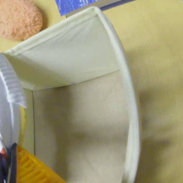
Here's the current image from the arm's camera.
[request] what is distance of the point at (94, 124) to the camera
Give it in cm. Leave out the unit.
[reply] 28.4
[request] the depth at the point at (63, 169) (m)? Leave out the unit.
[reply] 0.288
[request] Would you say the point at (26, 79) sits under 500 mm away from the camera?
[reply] Yes
